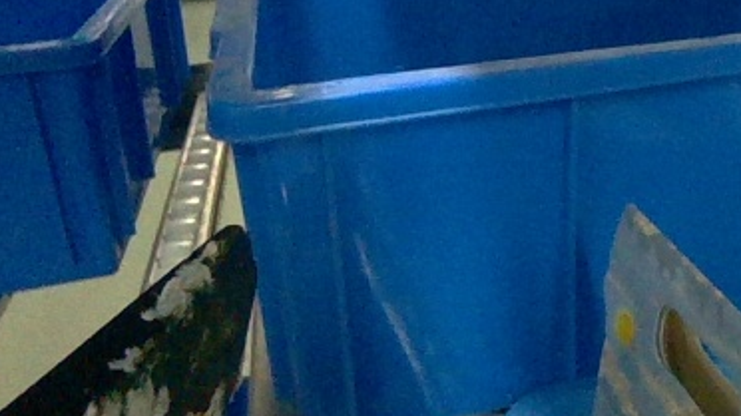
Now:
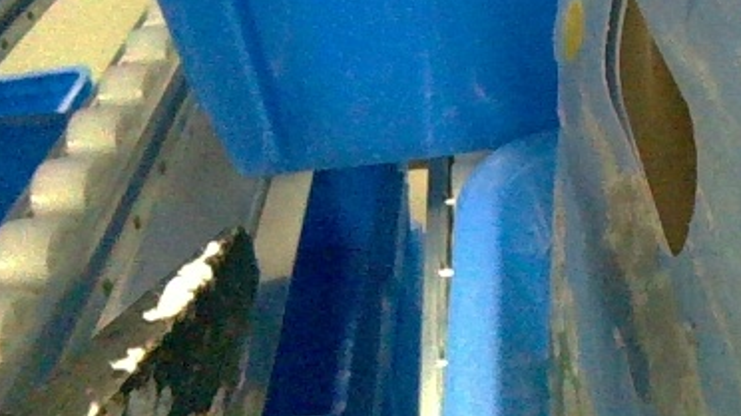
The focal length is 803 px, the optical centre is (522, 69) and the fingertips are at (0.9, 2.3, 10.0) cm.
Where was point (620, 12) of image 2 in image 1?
[662, 322]
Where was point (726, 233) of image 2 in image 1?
out of view
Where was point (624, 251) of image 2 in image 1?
out of view
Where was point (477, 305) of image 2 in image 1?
out of view
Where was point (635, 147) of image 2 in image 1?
[686, 392]
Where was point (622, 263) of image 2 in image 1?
out of view
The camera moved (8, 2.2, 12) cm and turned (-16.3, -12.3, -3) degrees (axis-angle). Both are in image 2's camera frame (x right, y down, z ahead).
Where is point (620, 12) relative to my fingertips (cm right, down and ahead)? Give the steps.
In image 1: (662, 322)
Lens distortion: small
Corrected for the turn = (662, 322) rotated by (16.3, 12.3, 3) degrees = (831, 104)
Shift in x = 831 - 620 = 211 px
Pixels from centre = 831 - 522 = 309 px
Depth = (focal length * move right - pixels from centre * move ahead) / shift = (803 * 8 - 309 * 12) / 211 = (6424 - 3708) / 211 = 2716 / 211 = 12.9 cm
Right of the camera = (x - centre x) * depth / focal length = (620 - 522) * 12.9 / 803 = 1.6 cm
Down from the camera = (y - centre y) * depth / focal length = (12 - 69) * 12.9 / 803 = -0.9 cm
Offset = (right, down, depth) - fingertips = (1.6, -0.9, 12.9) - (0.9, 2.3, 10.0) = (0.7, -3.2, 2.9) cm
Between the fingers? no
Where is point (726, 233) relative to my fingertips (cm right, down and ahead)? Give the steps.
In image 1: out of view, so can't triangulate
Depth by eye ≈ 8.2 cm
Right of the camera = (x - centre x) * depth / focal length = (726 - 522) * 8.2 / 803 = 2.1 cm
Down from the camera = (y - centre y) * depth / focal length = (233 - 69) * 8.2 / 803 = 1.7 cm
Offset = (right, down, depth) - fingertips = (2.1, 1.7, 8.2) - (0.9, 2.3, 10.0) = (1.2, -0.6, -1.8) cm
Between the fingers? maybe
